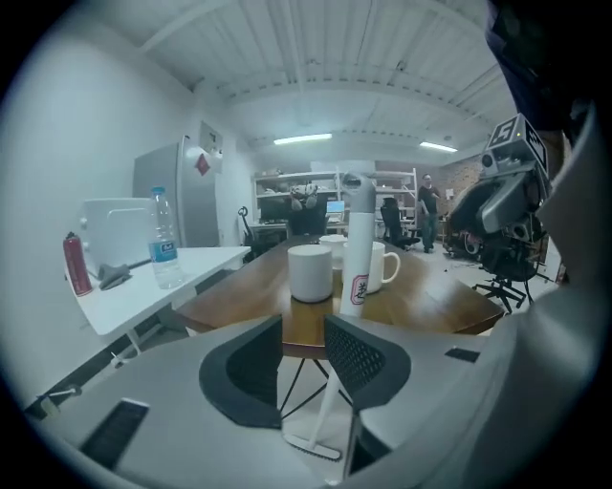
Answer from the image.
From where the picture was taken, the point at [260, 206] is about 338 cm away.
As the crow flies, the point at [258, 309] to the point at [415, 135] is 488 cm.
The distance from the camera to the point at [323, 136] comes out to 255 cm.
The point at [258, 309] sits 23 cm from the camera.
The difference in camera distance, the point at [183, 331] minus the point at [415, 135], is -179 cm.
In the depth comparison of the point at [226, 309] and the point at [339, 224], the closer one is the point at [226, 309].
